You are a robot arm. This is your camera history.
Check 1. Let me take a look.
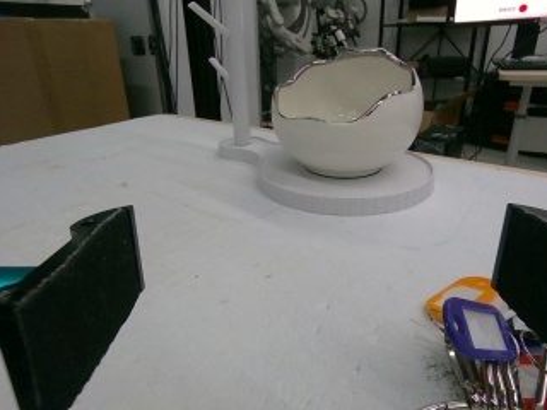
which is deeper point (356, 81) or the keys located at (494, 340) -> Point (356, 81)
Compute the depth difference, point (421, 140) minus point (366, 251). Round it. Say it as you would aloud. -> One hundred forty-two centimetres
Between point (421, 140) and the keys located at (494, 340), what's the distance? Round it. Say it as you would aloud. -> One hundred sixty-seven centimetres
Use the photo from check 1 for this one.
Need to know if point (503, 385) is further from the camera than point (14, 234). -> No
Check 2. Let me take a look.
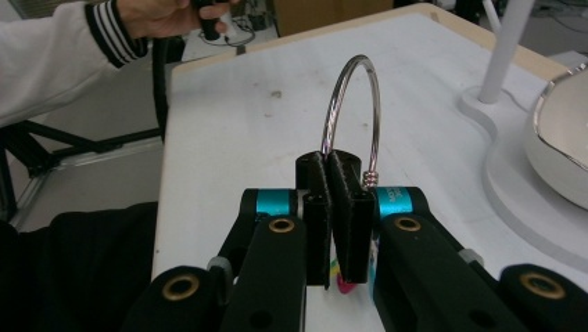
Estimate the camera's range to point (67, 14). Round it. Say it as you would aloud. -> Thirty-eight centimetres
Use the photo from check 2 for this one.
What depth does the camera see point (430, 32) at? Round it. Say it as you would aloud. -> Fifty-five centimetres
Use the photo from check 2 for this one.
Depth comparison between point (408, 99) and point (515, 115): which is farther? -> Point (408, 99)
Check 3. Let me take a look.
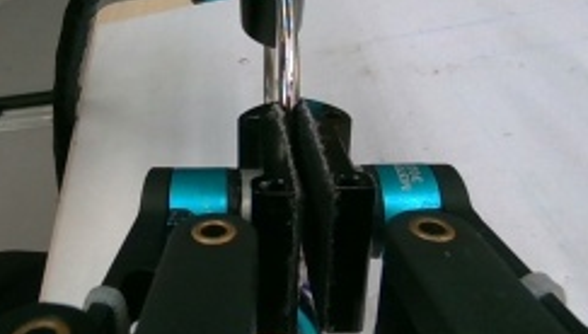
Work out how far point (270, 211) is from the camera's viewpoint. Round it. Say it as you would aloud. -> Eight centimetres
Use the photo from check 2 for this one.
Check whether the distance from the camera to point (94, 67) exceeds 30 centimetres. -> Yes
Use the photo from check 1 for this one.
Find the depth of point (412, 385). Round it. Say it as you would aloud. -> Fifteen centimetres
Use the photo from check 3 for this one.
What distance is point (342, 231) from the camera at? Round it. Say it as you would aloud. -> Nine centimetres
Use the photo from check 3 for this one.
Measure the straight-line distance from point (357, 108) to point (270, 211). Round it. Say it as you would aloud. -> Thirty-three centimetres
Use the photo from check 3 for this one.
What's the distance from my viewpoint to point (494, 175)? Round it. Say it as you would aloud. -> Thirty-five centimetres
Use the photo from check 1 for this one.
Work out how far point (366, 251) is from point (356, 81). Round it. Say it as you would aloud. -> Nineteen centimetres
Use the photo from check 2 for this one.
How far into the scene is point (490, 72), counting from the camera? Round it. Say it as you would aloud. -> Thirty-four centimetres
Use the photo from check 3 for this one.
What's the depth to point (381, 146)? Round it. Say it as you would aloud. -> Thirty-eight centimetres
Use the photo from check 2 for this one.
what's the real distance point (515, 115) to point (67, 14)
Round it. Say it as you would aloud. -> Fifty-five centimetres
